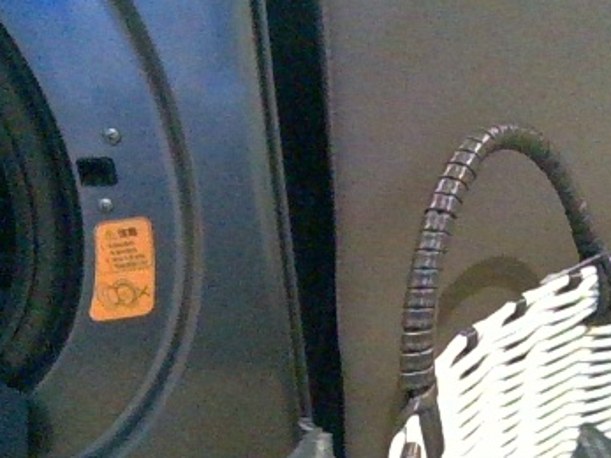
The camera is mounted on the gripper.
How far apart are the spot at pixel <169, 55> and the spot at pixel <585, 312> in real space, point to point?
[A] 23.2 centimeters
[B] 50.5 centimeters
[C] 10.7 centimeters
A

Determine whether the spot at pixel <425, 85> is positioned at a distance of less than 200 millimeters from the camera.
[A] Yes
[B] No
B

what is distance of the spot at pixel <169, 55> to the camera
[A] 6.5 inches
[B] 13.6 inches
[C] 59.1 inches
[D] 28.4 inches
B

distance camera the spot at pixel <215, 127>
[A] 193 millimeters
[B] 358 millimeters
B

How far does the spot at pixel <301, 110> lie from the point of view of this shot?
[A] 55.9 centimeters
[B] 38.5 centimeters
B

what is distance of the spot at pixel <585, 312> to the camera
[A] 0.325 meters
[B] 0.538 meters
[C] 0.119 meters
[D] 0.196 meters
A

